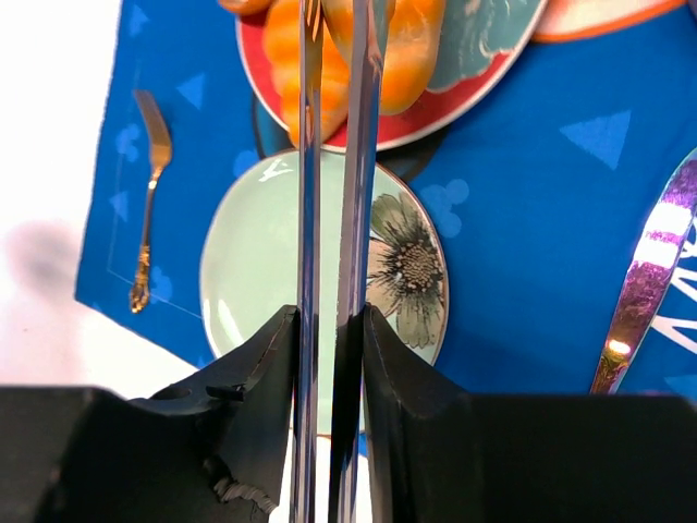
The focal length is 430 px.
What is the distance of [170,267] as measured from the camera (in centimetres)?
38.6

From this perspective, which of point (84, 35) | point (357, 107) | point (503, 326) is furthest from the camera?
point (84, 35)

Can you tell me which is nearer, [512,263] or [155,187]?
[512,263]

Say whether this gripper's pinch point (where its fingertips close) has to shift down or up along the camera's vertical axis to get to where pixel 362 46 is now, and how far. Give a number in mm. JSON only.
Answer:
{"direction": "up", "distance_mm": 79}

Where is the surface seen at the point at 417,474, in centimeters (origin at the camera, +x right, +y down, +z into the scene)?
(0.9, 2.6, 5.3)

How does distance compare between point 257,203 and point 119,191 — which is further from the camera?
point 119,191

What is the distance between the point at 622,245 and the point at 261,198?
23.4 cm

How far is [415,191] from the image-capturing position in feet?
0.899

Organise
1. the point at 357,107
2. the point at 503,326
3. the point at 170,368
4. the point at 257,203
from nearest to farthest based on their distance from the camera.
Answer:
the point at 357,107 < the point at 503,326 < the point at 257,203 < the point at 170,368

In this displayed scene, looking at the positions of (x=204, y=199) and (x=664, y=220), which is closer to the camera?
(x=664, y=220)

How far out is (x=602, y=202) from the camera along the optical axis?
22.7 cm

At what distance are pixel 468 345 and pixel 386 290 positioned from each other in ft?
0.205

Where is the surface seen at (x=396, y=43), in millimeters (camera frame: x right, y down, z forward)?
(23, -110, 207)

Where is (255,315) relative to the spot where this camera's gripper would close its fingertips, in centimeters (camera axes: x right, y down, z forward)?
(-6.6, 2.0, 18.2)

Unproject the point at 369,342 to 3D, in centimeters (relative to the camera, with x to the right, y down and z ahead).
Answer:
(0.5, 1.9, 10.9)

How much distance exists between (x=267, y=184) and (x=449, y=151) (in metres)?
0.132

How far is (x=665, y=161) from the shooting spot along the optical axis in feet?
0.704

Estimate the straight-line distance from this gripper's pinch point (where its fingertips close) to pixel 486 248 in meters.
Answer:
0.142

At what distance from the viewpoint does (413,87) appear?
0.704 ft

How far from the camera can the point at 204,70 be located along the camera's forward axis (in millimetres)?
357

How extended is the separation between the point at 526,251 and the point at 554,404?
0.230 m

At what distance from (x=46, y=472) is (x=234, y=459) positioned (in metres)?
0.037

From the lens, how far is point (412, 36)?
20.9 cm

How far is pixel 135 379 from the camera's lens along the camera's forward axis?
1.358ft

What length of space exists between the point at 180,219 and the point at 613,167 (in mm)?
329

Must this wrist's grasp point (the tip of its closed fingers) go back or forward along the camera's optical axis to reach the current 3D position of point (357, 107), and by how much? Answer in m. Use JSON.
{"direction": "back", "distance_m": 0.024}

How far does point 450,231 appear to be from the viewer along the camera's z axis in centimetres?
26.6
